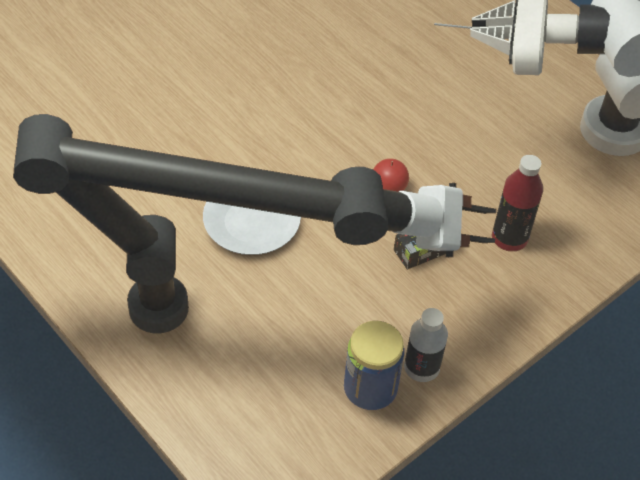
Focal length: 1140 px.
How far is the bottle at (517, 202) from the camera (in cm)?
165.0
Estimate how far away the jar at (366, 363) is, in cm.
150.6
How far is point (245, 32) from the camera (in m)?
2.064
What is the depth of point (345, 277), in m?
1.741
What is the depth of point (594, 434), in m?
2.394
